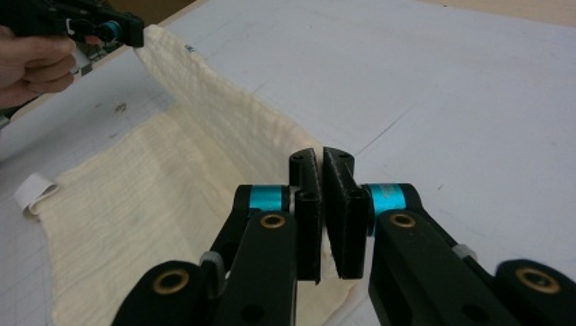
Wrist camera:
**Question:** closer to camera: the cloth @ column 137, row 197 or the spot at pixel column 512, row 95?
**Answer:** The spot at pixel column 512, row 95 is closest.

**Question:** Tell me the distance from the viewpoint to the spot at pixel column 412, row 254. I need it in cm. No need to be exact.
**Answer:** It's roughly 6cm from the lens.

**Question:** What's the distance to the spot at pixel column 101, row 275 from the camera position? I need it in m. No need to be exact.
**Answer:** Around 0.22m.

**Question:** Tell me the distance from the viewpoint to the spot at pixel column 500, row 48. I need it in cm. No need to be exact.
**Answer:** Maybe 25cm.

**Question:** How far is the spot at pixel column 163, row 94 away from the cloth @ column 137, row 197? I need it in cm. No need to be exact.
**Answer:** Straight line: 16cm.

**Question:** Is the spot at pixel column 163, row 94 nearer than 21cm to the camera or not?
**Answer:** No

